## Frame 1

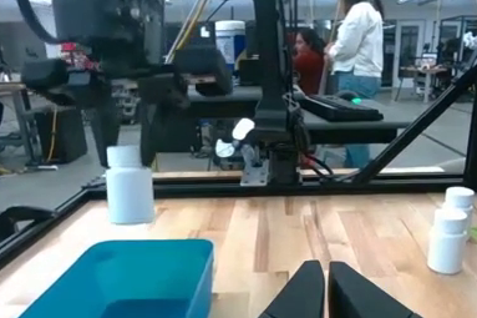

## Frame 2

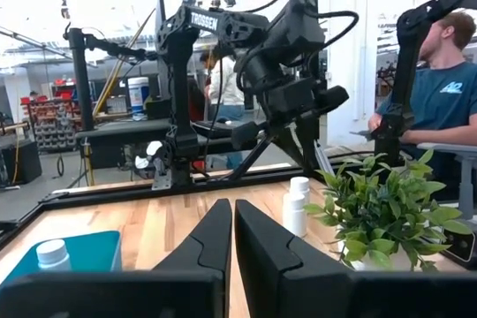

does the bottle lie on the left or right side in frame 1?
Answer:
Left.
